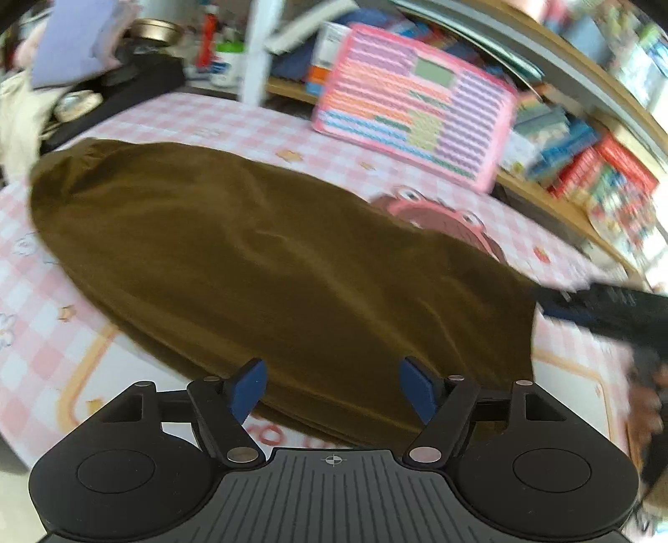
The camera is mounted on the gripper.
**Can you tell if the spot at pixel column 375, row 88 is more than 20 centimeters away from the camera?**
yes

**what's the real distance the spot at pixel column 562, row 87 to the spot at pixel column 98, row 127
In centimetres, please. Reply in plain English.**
About 90.0 centimeters, straight-line.

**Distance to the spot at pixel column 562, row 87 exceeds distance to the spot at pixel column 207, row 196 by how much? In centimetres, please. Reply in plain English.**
That's about 18.5 centimeters.

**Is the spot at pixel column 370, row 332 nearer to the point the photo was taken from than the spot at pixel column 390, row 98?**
yes

